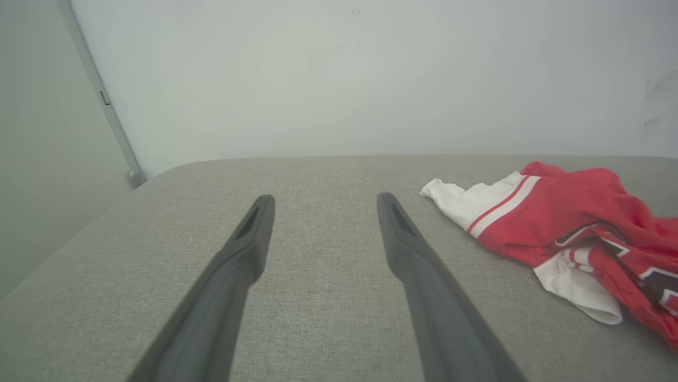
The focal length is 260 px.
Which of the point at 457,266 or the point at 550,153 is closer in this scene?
the point at 457,266

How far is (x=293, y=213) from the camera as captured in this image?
330 mm

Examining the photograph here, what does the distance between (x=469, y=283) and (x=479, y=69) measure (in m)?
0.536

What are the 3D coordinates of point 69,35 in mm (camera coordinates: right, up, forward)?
(-621, 340, 554)

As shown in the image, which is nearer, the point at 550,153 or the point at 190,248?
the point at 190,248

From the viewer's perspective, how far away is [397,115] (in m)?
0.645

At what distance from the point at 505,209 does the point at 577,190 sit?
0.060 metres

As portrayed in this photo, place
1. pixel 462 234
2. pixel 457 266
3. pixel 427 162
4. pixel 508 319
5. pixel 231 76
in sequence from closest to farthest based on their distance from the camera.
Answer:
pixel 508 319 → pixel 457 266 → pixel 462 234 → pixel 427 162 → pixel 231 76

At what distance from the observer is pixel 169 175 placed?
1.561 ft

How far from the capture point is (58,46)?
53.3 cm

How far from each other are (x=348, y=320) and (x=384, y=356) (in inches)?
1.46

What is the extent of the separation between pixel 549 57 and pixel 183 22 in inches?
32.56

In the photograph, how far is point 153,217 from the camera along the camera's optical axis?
13.60 inches

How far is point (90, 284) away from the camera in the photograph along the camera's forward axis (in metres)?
0.252

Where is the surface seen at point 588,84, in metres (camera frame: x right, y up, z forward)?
(0.591, 0.233, 0.582)

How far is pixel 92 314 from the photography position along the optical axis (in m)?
0.222

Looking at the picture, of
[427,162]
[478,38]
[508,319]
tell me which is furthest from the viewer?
[478,38]

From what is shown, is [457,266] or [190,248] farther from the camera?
[190,248]

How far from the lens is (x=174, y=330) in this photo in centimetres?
5.6

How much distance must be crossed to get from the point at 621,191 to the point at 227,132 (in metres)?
0.741

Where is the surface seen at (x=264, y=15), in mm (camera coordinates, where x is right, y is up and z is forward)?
(-161, 365, 556)

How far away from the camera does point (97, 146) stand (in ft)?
2.091

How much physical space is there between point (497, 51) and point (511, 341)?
59.8cm
